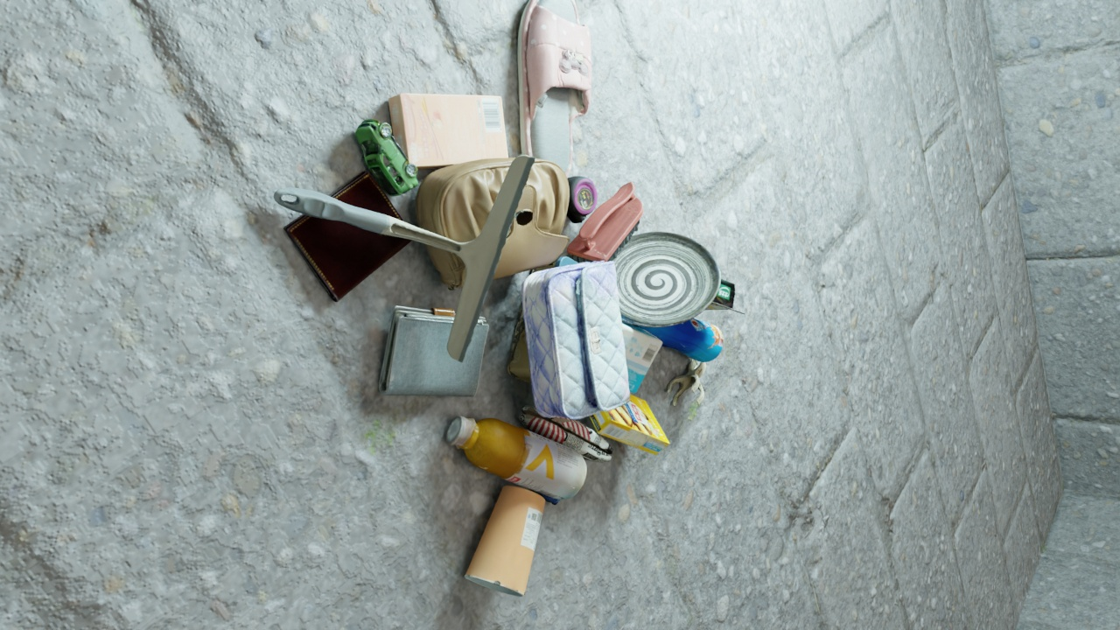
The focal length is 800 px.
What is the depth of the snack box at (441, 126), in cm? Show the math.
Edge pixels: (392, 130), (505, 130)
Real size ≈ 13.7 cm
Apparent size = 505 - 392 = 113 px
Depth = focal length × real size / apparent size = 800 × 13.7 / 113 = 97.0 cm
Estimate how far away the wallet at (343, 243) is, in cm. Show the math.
Edge pixels: (307, 263), (392, 203)
Real size ≈ 11.4 cm
Apparent size = √((392 - 307)² + (263 - 203)²) = 104 px
Depth = focal length × real size / apparent size = 800 × 11.4 / 104 = 87.7 cm
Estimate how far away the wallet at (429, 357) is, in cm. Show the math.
Edge pixels: (384, 351), (484, 351)
Real size ≈ 11.9 cm
Apparent size = 484 - 384 = 100 px
Depth = focal length × real size / apparent size = 800 × 11.9 / 100 = 95.2 cm
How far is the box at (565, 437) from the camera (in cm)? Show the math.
Edge pixels: (521, 410), (612, 454)
Real size ≈ 13.8 cm
Apparent size = √((612 - 521)² + (454 - 410)²) = 101 px
Depth = focal length × real size / apparent size = 800 × 13.8 / 101 = 109.3 cm
